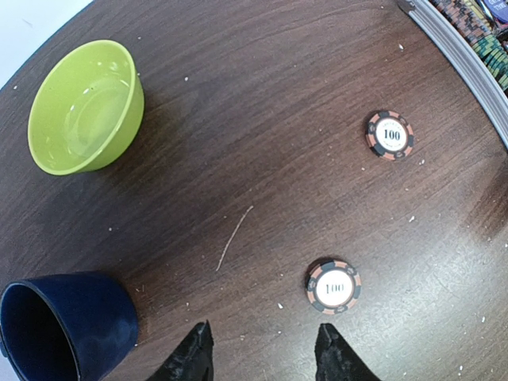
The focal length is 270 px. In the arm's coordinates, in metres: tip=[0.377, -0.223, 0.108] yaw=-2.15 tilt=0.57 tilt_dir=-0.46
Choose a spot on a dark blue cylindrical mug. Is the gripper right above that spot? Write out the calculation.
Dark blue cylindrical mug: at (69, 325)
Spot straight below the gripper: (274, 289)
Offset right in the image ≈ -0.111 m
Offset up in the image ≈ -0.016 m
Image right, in the arm's axes = (cos(yaw), sin(yaw)) = (cos(-2.15), sin(-2.15)) = (-0.547, -0.837)
Image up, in the arm's axes = (-sin(yaw), cos(yaw)) = (0.837, -0.547)
Move = offset right × image right + offset up × image up = -0.111 × (-0.547, -0.837) + (-0.016) × (0.837, -0.547) = (0.047, 0.102) m
New position = tip + move = (0.377, -0.223) + (0.047, 0.102) = (0.424, -0.121) m
Distance to move = √(0.047² + 0.102²) = 0.112 m
Lined up (within 0.02 m)? 0.112 ≥ 0.02, so no
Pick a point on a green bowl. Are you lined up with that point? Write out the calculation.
Green bowl: at (89, 103)
Spot straight below the gripper: (274, 289)
Offset right in the image ≈ -0.166 m
Offset up in the image ≈ 0.154 m
Image right, in the arm's axes = (cos(yaw), sin(yaw)) = (cos(-2.15), sin(-2.15)) = (-0.547, -0.837)
Image up, in the arm's axes = (-sin(yaw), cos(yaw)) = (0.837, -0.547)
Move = offset right × image right + offset up × image up = -0.166 × (-0.547, -0.837) + 0.154 × (0.837, -0.547) = (0.220, 0.055) m
New position = tip + move = (0.377, -0.223) + (0.220, 0.055) = (0.597, -0.168) m
Distance to move = √(0.220² + 0.055²) = 0.227 m
Lined up (within 0.02 m)? 0.227 ≥ 0.02, so no
